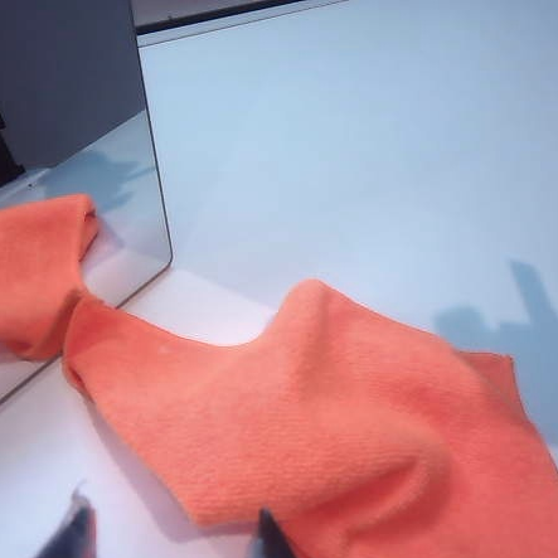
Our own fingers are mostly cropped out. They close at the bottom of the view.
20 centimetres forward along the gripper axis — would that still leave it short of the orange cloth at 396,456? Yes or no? no
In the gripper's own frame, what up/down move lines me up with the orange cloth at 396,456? 8.9 centimetres down
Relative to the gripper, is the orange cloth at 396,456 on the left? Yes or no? no
